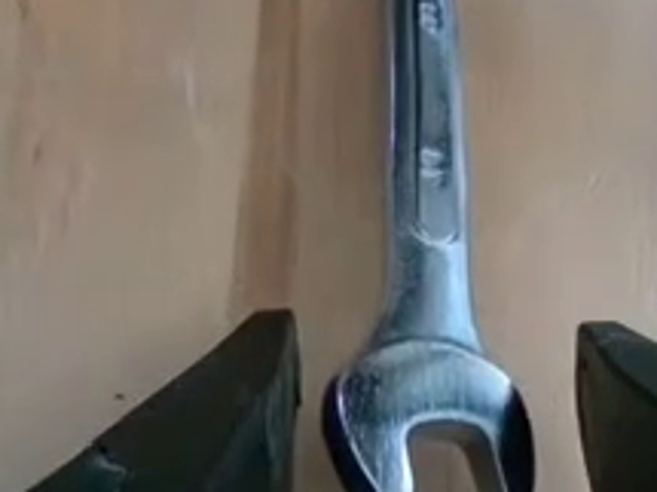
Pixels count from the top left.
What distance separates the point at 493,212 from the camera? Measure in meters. Approximately 0.147 meters
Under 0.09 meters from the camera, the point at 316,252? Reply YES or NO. NO
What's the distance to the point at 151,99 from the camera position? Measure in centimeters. Approximately 13.2 centimeters
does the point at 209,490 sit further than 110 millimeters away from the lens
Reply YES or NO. NO
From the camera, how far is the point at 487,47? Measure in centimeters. Approximately 16.2 centimeters
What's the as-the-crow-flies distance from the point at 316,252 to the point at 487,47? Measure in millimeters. Approximately 53 millimeters
